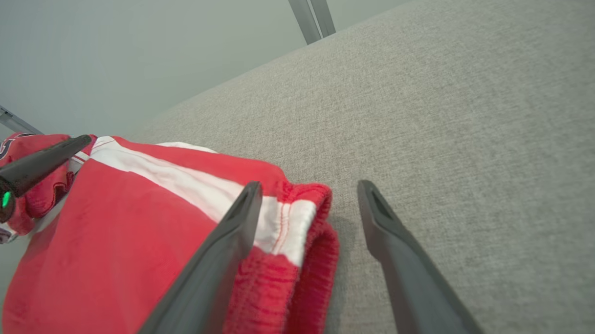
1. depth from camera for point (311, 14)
approx. 0.540m
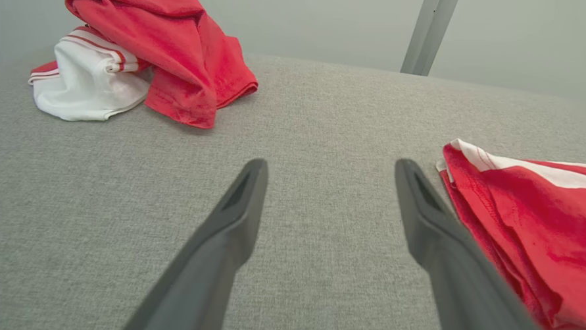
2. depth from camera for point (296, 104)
approx. 0.325m
